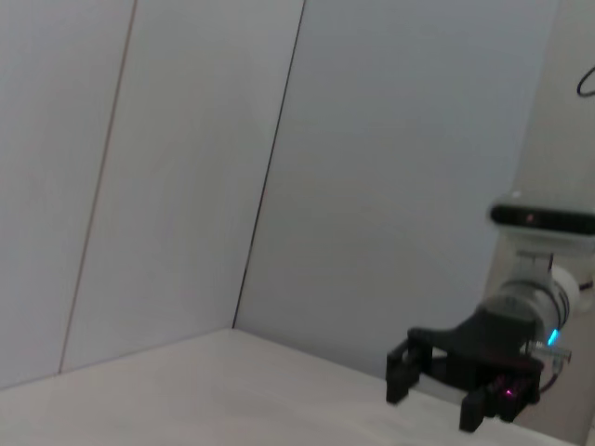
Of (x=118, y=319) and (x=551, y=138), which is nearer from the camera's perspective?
(x=118, y=319)

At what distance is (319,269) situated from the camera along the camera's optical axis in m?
0.94

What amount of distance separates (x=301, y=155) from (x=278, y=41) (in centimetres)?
18.5

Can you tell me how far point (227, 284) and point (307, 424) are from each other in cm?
33.7

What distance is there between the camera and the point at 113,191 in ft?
2.07

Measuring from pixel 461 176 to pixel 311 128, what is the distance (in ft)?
0.83

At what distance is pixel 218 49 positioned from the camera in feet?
2.47

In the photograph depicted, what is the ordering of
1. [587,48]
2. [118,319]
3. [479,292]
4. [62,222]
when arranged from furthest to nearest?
[587,48], [479,292], [118,319], [62,222]

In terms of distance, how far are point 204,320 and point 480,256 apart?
0.44 metres

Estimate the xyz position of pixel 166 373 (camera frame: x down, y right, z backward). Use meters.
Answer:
(0.184, -0.154, -0.705)

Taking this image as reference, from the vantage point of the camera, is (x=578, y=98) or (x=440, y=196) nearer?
(x=440, y=196)

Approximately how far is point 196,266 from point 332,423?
0.30 m

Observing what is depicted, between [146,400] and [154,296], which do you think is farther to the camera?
[154,296]

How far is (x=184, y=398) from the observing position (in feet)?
2.12

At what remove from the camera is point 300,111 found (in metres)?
0.95

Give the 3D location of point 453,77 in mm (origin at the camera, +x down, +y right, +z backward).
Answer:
(-226, 247, -870)

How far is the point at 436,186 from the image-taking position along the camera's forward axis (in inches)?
34.68

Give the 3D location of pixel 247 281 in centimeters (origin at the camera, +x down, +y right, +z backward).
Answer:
(9.7, -7.6, -98.2)

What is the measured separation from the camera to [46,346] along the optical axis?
0.60m

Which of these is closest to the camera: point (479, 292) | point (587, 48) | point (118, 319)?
point (118, 319)

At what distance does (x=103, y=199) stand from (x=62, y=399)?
0.688 ft

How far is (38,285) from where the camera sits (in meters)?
0.56

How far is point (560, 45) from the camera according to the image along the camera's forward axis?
164.2 cm
